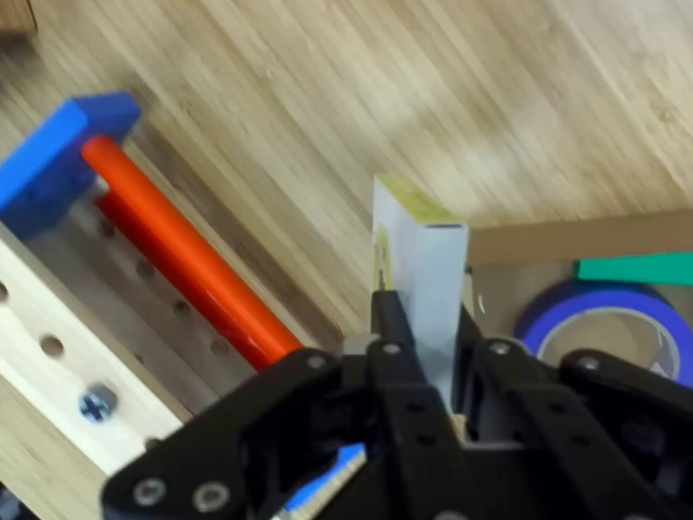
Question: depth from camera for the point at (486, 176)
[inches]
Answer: 13.2 inches

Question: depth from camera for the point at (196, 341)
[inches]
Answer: 15.9 inches

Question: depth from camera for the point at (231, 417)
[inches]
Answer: 3.9 inches

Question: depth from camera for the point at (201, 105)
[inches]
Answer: 13.7 inches

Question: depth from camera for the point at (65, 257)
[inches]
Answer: 15.6 inches

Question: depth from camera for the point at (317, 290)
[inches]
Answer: 15.0 inches

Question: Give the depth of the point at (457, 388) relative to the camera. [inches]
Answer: 5.7 inches

